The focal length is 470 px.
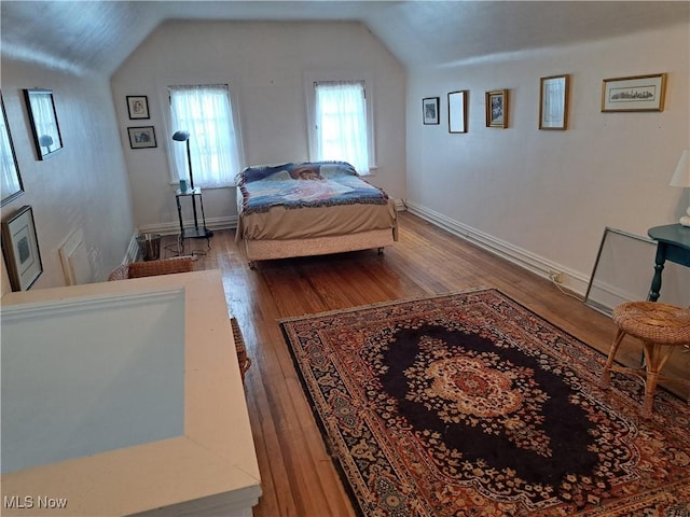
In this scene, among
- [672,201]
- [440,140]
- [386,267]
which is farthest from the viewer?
[440,140]

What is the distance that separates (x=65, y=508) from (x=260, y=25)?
19.1 feet

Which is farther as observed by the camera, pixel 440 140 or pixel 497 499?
pixel 440 140

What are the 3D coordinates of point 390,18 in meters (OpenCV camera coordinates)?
(0.51, -2.65, 5.15)

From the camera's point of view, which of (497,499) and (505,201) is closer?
(497,499)

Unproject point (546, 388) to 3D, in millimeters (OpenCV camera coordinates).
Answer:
(1073, 693, 2486)

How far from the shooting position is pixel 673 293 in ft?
9.65

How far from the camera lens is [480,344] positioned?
2957mm

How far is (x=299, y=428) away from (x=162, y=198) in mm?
4417

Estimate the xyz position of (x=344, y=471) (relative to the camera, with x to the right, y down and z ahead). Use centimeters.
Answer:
(0, 91, 198)

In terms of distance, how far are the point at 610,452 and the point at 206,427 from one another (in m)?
1.83

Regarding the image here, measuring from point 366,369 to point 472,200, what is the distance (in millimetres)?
2957

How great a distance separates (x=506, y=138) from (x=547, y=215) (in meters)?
0.90

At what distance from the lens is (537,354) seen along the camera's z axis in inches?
110

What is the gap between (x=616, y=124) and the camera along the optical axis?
3.19 metres

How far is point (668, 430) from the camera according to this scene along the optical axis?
7.02ft

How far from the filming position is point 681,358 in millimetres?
2709

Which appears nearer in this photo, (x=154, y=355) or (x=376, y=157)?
(x=154, y=355)

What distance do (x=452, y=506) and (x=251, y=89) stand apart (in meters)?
5.27

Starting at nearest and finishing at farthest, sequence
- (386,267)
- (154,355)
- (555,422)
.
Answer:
(154,355), (555,422), (386,267)

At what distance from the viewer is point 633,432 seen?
2.14m

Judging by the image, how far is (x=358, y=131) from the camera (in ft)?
20.6

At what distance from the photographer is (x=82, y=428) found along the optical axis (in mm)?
1756
